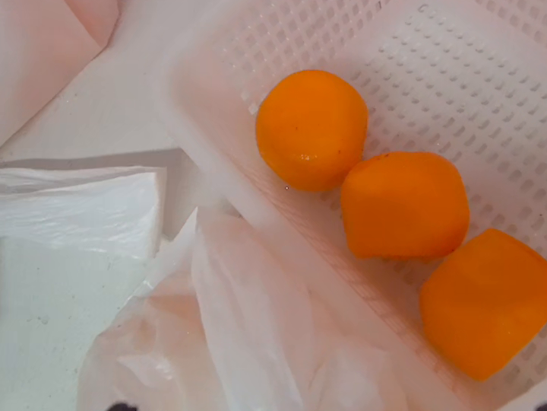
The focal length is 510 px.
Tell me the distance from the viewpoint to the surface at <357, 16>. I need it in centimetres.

37.1 cm

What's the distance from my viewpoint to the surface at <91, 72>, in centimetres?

44.4 cm

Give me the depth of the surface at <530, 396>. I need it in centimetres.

17.6 cm

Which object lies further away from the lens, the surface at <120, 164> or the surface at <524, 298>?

The surface at <120, 164>

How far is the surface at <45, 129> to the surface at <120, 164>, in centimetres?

7.7 cm

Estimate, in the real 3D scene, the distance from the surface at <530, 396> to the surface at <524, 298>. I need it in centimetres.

8.5 cm

